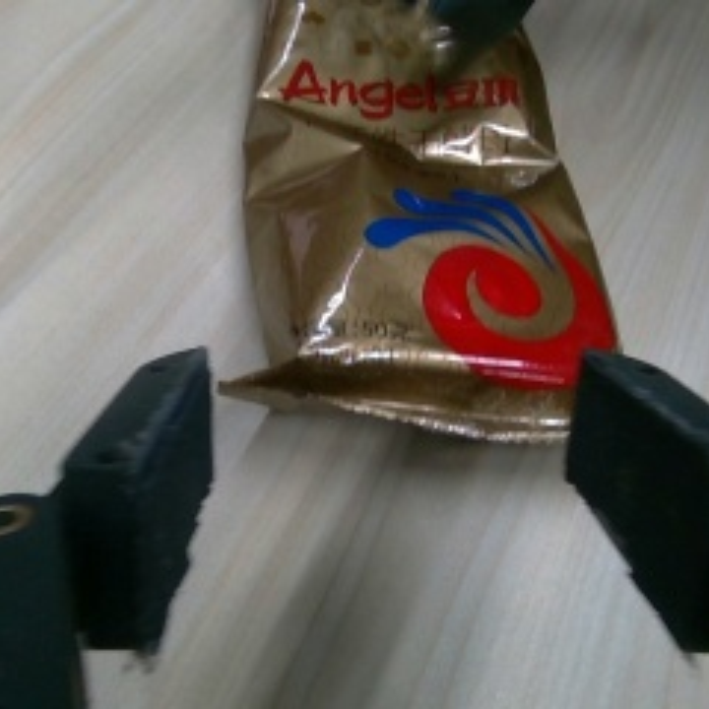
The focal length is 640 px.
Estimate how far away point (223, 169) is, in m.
0.185
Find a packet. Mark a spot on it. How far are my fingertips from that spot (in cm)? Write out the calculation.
Where the fingertips would meet: at (391, 397), depth: about 11.4 cm
Packet: at (435, 252), depth: about 14.7 cm
Forward = object depth - fingertip depth = 14.7 - 11.4 = 3.3 cm
Right of the fingertips: about 1.3 cm
Down from the fingertips: about -3.1 cm
Distance = sqrt(forward^2 + right^2 + down^2) = sqrt(3.3^2 + 1.3^2 + (-3.1)^2) = 4.7 cm
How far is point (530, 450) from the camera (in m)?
0.155
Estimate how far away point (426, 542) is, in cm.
14.3
